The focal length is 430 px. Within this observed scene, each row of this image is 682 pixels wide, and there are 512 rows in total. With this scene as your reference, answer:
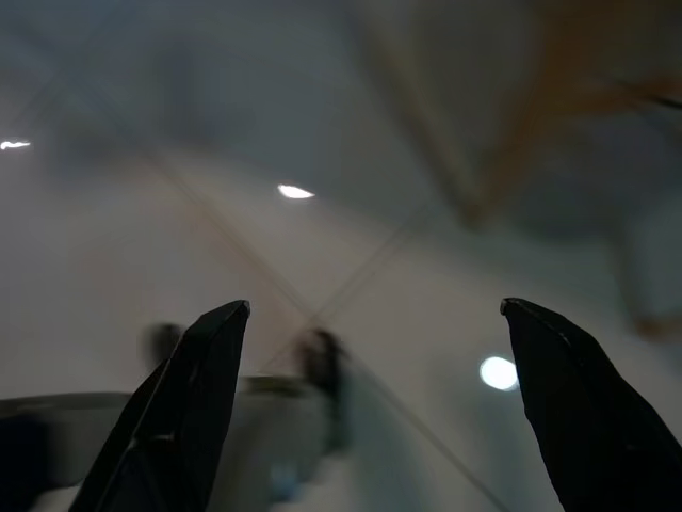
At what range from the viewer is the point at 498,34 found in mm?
886

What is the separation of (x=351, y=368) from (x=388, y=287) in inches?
5.68

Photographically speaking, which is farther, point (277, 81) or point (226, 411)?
point (277, 81)

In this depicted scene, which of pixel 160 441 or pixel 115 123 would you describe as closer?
pixel 160 441

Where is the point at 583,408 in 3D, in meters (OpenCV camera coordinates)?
(0.043, 0.028, 0.076)

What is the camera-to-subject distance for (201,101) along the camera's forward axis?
0.870 m

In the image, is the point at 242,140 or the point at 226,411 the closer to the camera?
the point at 226,411

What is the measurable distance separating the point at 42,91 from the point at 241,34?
413 millimetres

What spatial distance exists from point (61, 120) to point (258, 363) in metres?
0.635

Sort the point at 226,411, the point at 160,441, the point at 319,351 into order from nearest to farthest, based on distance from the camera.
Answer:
1. the point at 160,441
2. the point at 226,411
3. the point at 319,351

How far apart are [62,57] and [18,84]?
0.100 metres

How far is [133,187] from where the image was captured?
836mm

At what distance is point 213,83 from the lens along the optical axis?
87.7 centimetres

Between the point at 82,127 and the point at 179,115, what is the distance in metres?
0.191

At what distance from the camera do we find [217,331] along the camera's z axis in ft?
0.297

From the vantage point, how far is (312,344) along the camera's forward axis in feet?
2.223

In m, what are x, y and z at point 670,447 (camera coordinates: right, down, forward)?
(0.052, 0.031, 0.067)

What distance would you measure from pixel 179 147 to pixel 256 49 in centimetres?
26.0

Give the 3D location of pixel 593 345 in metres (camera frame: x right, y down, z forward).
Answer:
(0.051, 0.019, 0.086)

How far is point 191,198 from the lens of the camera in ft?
2.696

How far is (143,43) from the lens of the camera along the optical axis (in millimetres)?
883

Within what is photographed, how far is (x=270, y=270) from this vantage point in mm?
750

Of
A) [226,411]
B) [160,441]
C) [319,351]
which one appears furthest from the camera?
[319,351]
